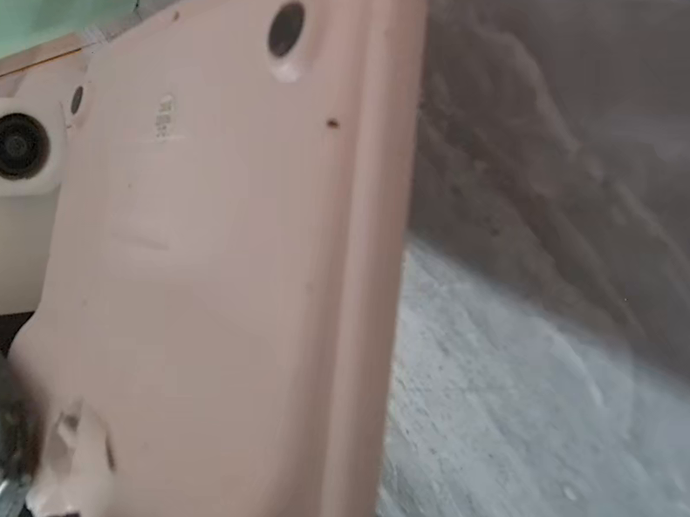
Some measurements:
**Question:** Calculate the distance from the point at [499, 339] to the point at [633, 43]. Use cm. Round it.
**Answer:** Somewhere around 7 centimetres.

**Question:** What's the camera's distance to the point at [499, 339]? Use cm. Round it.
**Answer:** It's about 14 centimetres away.

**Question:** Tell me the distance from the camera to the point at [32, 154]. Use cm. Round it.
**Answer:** About 17 centimetres from the camera.

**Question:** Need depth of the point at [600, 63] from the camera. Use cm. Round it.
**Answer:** Maybe 9 centimetres.

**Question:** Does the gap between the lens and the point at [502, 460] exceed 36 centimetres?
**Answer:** nope

